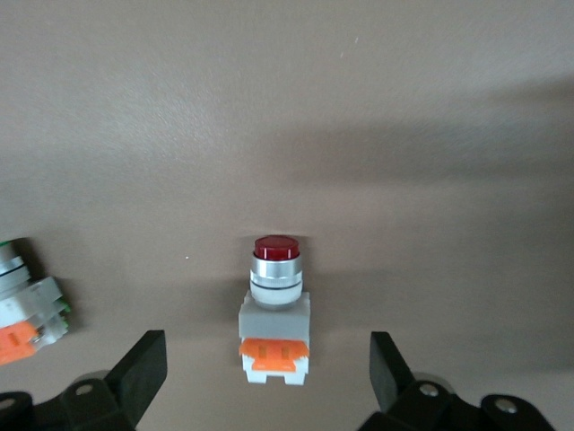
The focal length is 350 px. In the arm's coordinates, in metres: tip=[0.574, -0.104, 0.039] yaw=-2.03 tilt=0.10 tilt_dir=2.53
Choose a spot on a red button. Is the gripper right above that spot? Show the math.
Red button: pixel (275, 310)
Spot straight below the gripper: (270, 332)
Gap right in the image ≈ 0.004 m
Gap up in the image ≈ 0.011 m
Image right, in the arm's axes = (cos(yaw), sin(yaw)) = (cos(-2.03), sin(-2.03)) = (-0.443, -0.896)
Image up, in the arm's axes = (-sin(yaw), cos(yaw)) = (0.896, -0.443)
Move = gap right × image right + gap up × image up = 0.004 × (-0.443, -0.896) + 0.011 × (0.896, -0.443) = (0.008, -0.008) m
Goal = tip + move = (0.574, -0.104) + (0.008, -0.008) = (0.582, -0.112) m
Length of the move = √(0.008² + (-0.008)²) = 0.011 m
Lined up (within 0.02 m)? 0.011 < 0.02, so yes
